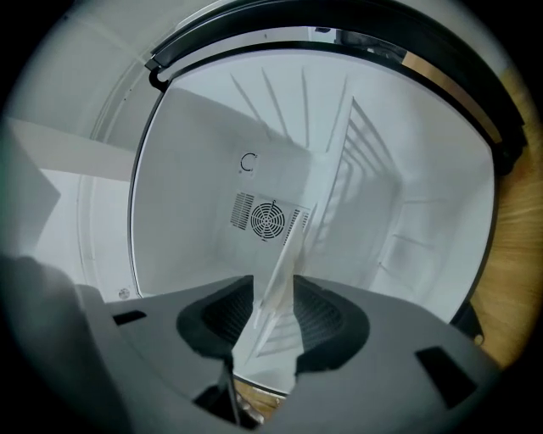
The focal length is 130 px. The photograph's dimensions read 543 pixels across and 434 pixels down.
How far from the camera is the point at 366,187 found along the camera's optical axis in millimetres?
222

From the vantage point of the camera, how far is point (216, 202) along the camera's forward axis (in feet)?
0.99

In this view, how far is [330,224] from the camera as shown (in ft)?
0.83

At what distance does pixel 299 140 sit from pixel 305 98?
4.06 inches

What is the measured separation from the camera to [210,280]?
26.6 centimetres

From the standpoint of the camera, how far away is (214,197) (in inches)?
11.33

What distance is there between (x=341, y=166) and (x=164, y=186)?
32.8cm

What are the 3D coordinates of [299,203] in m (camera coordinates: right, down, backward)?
(0.061, -0.027, -0.267)

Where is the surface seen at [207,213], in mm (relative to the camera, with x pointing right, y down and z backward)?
(-150, -6, -282)

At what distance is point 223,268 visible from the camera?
0.32 m

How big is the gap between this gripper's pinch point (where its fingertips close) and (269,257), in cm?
19.3

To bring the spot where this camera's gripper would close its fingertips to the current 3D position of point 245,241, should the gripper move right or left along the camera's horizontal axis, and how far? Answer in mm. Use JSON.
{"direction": "left", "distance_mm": 56}

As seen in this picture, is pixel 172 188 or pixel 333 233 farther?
pixel 333 233

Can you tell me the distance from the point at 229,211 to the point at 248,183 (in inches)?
3.39

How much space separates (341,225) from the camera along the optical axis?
24.5 cm

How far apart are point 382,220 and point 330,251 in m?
0.13

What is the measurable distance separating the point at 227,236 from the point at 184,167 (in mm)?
197

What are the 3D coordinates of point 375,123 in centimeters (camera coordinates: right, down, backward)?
(11.9, -10.6, -10.3)

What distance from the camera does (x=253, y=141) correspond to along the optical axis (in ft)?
0.89

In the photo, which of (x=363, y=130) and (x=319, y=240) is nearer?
(x=363, y=130)

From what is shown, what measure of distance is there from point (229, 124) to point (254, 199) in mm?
169

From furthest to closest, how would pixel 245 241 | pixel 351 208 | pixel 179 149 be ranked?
1. pixel 245 241
2. pixel 351 208
3. pixel 179 149

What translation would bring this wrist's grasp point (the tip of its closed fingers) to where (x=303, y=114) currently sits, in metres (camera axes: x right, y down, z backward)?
(0.050, -0.189, -0.037)

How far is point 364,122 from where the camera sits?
11.0 centimetres

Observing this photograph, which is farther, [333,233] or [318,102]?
[333,233]

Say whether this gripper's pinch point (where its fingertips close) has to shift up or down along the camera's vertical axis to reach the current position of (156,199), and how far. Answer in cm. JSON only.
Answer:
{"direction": "up", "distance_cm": 7.8}

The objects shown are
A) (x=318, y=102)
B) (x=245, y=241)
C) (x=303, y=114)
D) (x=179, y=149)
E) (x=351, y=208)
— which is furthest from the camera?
(x=245, y=241)
